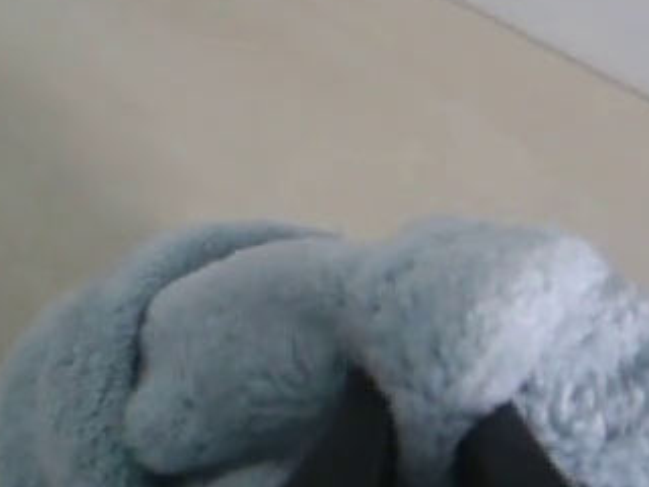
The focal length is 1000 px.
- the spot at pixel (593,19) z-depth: 0.544 m
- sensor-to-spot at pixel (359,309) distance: 0.119 m
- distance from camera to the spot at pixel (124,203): 0.532 m
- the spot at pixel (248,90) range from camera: 0.567 m
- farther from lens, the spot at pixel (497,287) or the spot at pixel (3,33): The spot at pixel (3,33)
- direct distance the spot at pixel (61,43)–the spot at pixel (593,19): 0.300 m
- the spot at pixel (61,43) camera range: 0.577 m
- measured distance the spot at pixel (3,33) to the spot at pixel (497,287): 0.522 m
